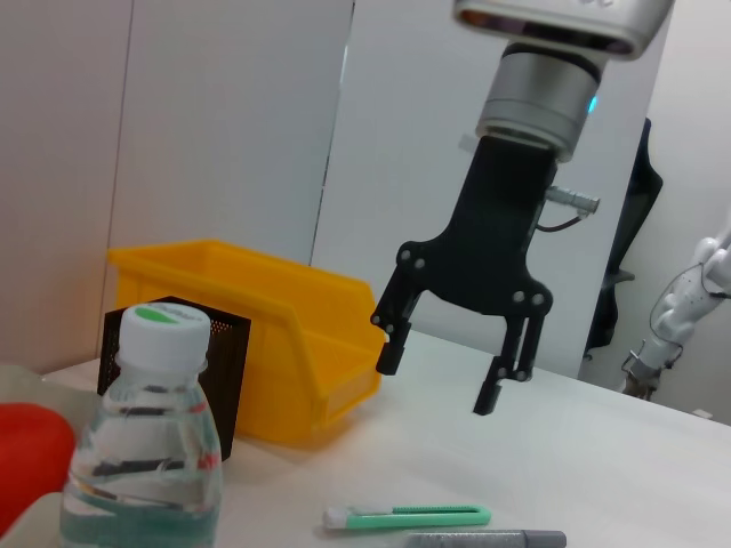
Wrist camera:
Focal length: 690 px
1. Which one's further back, the spot at pixel 697,150 or the spot at pixel 288,529?
The spot at pixel 697,150
2. what's the gap in depth from the art knife at pixel 406,517 to the spot at pixel 720,283
[centimetres]
136.4 cm
3. Given the spot at pixel 706,481 and the spot at pixel 318,528, return the one closer to the camera.
The spot at pixel 318,528
4. does the spot at pixel 505,389 sit closer to the lens than the spot at pixel 57,298 does
Nope
